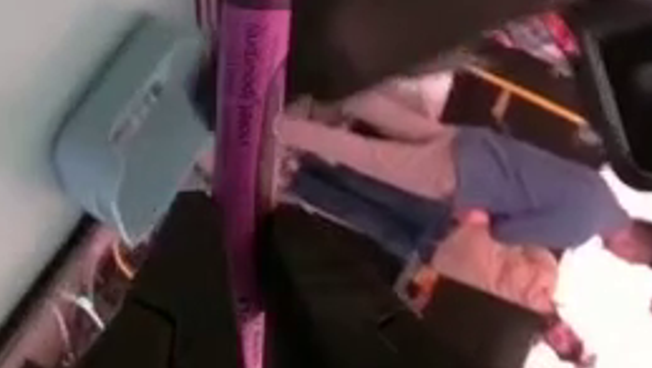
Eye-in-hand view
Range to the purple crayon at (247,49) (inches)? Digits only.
3.6
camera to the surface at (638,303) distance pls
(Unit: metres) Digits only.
3.175
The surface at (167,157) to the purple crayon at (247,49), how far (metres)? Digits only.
0.529
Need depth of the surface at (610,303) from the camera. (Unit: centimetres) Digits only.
318.0
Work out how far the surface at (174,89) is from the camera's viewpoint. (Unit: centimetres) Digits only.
56.2
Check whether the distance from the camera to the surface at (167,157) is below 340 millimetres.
Nope
